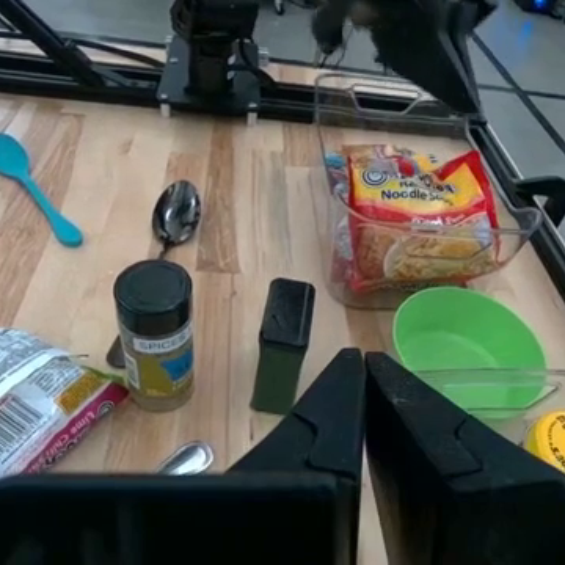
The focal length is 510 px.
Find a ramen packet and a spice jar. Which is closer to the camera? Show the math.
Ramen packet: at (422, 222), depth ≈ 41.4 cm
Spice jar: at (154, 281), depth ≈ 29.5 cm
Depths: 29.5 < 41.4
Answer: spice jar
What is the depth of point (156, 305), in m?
0.285
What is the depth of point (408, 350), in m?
0.415
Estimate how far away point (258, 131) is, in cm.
64.3
